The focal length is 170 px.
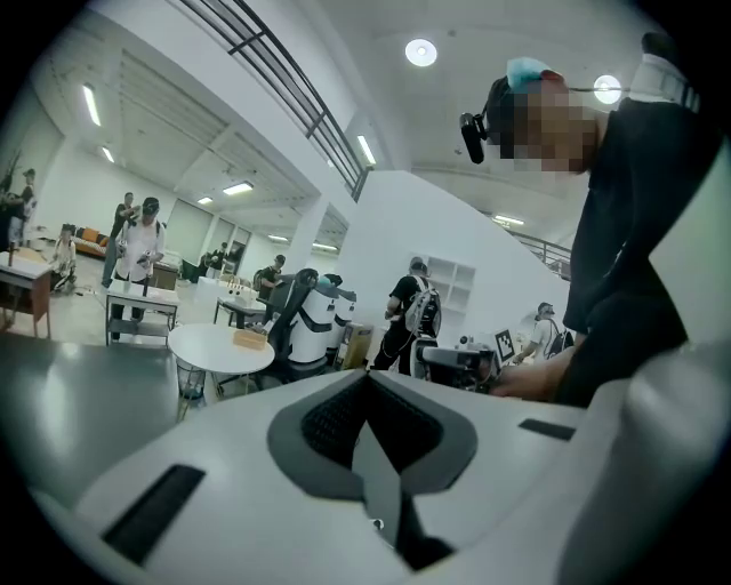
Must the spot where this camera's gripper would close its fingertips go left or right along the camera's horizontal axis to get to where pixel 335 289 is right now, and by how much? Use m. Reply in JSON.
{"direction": "left", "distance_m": 0.359}

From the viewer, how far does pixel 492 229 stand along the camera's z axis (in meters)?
2.418

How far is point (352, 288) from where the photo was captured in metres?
3.072

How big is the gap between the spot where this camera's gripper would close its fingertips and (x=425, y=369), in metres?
0.197

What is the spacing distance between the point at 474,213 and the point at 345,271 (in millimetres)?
2553

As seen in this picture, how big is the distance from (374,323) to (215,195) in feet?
19.090

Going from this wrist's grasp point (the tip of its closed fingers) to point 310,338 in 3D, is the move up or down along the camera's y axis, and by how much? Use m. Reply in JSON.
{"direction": "down", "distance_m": 0.454}

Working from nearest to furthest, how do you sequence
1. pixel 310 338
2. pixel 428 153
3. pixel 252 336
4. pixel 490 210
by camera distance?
pixel 252 336
pixel 310 338
pixel 428 153
pixel 490 210

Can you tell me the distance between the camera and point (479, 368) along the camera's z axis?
9.02 inches

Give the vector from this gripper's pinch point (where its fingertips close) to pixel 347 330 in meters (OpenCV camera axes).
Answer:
(-0.243, 0.482, 2.104)

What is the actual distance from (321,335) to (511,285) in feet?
9.161

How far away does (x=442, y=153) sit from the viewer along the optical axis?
4481 millimetres

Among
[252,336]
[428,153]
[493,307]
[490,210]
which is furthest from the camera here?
[490,210]

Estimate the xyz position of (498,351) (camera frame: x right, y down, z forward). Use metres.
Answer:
(0.214, 0.099, 0.230)

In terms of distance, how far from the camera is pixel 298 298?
51.04 inches

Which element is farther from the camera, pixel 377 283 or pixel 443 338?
pixel 377 283

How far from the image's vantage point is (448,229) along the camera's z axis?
265.4 cm

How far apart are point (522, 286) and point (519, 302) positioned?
10.38 inches

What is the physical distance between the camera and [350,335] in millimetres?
2194

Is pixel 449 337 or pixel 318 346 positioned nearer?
pixel 318 346

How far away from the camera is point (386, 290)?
280.4 cm

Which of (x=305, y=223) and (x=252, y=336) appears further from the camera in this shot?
(x=305, y=223)

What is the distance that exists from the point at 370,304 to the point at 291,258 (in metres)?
1.443

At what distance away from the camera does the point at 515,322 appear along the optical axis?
6.791ft

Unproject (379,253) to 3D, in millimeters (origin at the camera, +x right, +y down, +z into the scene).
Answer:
(246, -650, 2986)

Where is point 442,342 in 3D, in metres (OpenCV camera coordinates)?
(1.109, 0.756, 2.315)

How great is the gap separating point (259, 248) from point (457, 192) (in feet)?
28.466
